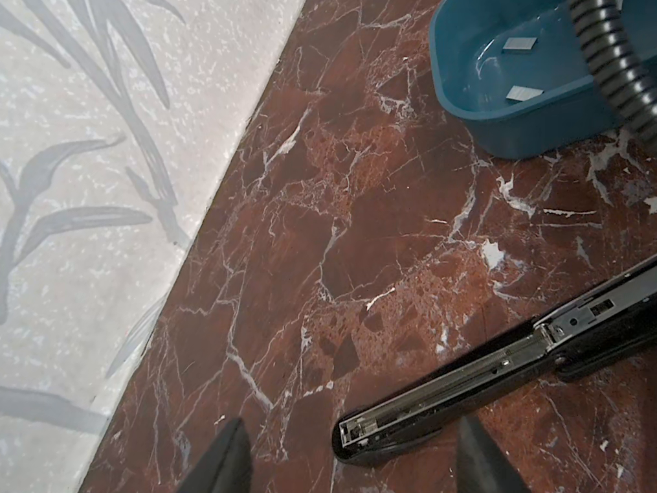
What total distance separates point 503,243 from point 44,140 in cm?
46.0

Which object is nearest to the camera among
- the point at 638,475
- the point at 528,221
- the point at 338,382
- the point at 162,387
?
the point at 638,475

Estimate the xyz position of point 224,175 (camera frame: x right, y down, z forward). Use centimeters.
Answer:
(-14.3, -9.4, 60.8)

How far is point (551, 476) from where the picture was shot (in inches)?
9.23

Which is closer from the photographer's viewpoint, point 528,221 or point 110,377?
point 528,221

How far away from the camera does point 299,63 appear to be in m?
0.592

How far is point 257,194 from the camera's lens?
1.669 ft

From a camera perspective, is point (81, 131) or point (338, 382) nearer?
point (338, 382)

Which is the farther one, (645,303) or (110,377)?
(110,377)

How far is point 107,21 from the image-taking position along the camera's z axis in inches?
19.71

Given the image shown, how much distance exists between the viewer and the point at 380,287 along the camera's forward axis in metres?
0.349

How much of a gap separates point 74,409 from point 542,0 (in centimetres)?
59.3

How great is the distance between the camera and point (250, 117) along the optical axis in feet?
2.016

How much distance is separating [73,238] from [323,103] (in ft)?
1.011

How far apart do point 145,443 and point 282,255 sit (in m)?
0.202

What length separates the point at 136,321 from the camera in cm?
54.0

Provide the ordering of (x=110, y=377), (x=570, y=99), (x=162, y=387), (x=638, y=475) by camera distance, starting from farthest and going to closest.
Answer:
(x=110, y=377), (x=162, y=387), (x=570, y=99), (x=638, y=475)

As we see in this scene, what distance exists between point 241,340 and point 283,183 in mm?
165

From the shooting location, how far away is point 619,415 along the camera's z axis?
0.226m

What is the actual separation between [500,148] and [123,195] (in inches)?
16.76

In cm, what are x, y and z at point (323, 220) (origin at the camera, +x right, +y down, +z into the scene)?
(-0.3, -2.5, 42.2)

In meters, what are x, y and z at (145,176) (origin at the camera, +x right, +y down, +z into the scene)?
(-0.223, -0.083, 0.542)

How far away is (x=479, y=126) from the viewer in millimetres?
287
